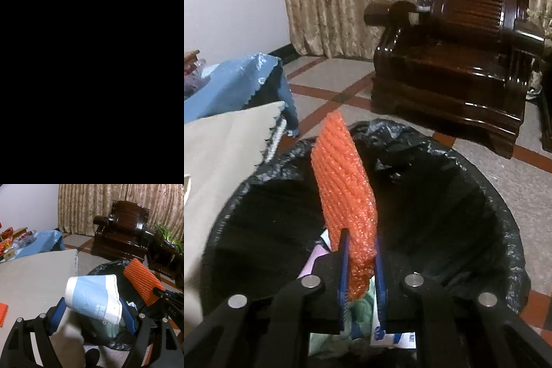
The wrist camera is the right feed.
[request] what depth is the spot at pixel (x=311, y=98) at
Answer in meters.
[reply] 1.528
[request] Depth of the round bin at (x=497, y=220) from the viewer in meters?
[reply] 0.213
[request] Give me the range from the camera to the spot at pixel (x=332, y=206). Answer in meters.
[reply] 0.137
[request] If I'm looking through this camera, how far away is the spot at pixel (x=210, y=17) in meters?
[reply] 1.343
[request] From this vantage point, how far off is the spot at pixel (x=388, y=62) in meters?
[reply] 1.063
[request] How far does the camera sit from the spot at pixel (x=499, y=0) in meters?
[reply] 0.954
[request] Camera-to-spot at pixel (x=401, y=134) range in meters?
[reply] 0.296
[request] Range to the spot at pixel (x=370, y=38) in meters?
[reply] 1.843
